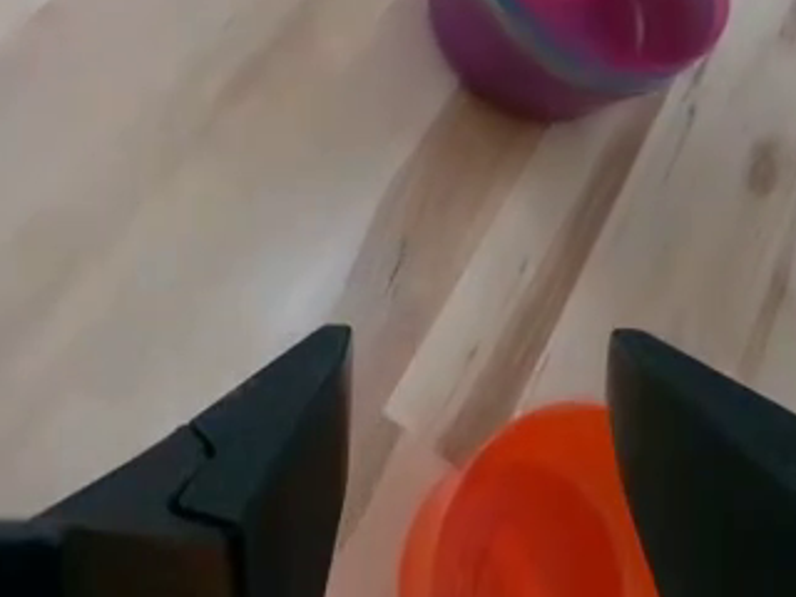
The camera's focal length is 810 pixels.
At which pixel can you see an orange bowl, and how far away, in cm?
(x=526, y=546), 29.0 cm
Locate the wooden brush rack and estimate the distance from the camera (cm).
I don't see any wooden brush rack in this image.
